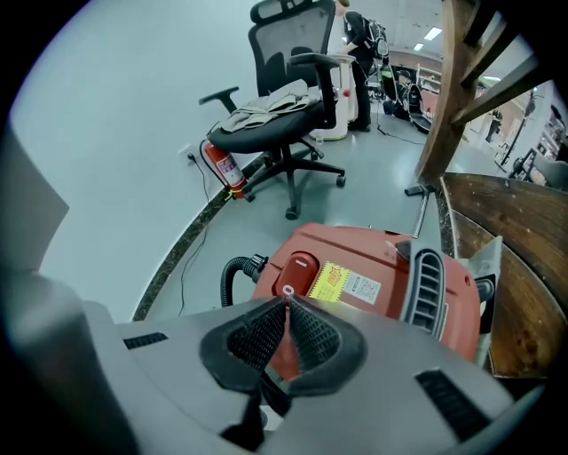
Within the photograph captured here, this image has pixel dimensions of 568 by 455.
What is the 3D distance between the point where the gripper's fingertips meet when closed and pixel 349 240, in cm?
9.5

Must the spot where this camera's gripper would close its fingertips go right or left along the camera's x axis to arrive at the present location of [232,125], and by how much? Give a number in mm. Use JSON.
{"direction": "left", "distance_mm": 243}

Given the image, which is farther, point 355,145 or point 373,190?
point 355,145

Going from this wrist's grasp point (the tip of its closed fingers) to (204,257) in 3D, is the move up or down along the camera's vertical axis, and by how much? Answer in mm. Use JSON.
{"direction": "down", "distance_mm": 107}

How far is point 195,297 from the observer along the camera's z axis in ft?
2.00

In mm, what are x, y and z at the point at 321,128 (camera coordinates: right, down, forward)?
(151, -446, 491)

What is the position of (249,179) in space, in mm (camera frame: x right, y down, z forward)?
(-312, -436, 1060)

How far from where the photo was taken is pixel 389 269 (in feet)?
0.36

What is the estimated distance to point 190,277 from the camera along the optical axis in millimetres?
680

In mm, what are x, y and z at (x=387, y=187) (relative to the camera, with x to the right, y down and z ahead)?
(658, -283, 738)

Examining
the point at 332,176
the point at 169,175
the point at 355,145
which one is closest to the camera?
the point at 169,175

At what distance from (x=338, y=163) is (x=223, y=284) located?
1.08 meters

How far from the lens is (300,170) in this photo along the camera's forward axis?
3.222 ft

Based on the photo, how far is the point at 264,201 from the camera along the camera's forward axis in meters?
0.88

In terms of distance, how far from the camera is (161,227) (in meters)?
0.63

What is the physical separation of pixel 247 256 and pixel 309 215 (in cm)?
40.4

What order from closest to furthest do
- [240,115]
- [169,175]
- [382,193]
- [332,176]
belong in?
[240,115] → [169,175] → [382,193] → [332,176]

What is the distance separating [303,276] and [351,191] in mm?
804

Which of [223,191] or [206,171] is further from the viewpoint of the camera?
[223,191]

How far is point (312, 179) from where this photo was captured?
898mm

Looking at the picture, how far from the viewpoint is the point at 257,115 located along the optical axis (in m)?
0.45

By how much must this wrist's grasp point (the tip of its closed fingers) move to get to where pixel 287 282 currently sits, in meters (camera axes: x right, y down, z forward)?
(0.008, 0.001, 0.031)

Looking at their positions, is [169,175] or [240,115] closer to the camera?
[240,115]

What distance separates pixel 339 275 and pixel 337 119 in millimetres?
1508

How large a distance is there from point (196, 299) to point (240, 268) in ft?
1.73

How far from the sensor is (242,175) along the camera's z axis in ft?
2.77

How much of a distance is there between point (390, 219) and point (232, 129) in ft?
2.98
